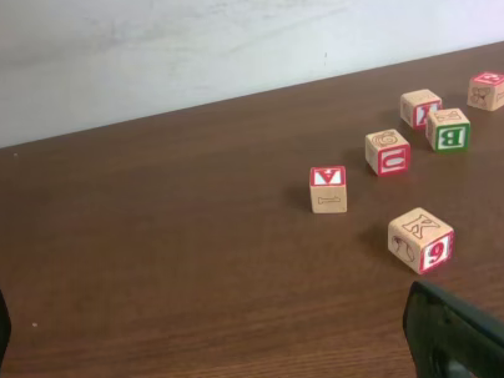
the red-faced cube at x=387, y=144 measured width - 4 centimeters.
